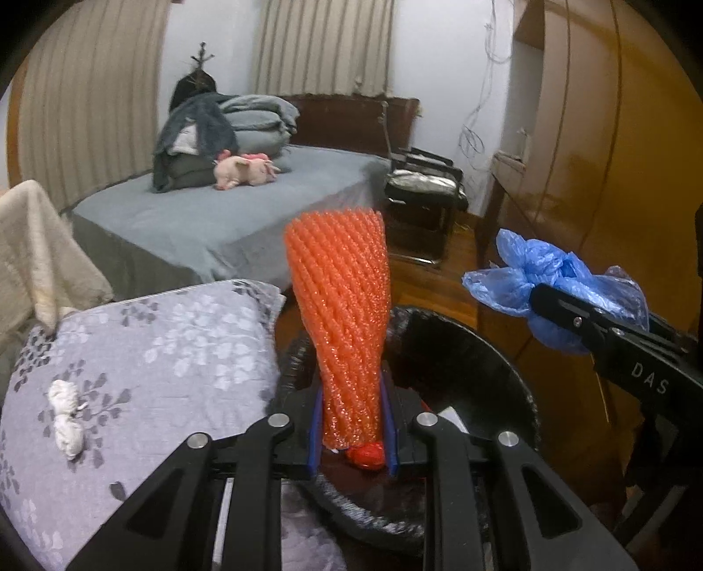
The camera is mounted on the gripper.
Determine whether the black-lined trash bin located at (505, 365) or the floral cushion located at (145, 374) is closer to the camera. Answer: Should be the floral cushion.
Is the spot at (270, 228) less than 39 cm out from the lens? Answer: no
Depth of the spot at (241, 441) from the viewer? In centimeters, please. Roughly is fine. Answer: Roughly 7 cm.
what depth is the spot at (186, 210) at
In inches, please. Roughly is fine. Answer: The camera is 33 in from the spot at (186, 210).
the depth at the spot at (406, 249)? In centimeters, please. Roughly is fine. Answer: I'd say 169 cm.
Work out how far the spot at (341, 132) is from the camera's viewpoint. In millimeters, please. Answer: The spot at (341, 132) sits about 2107 mm away.
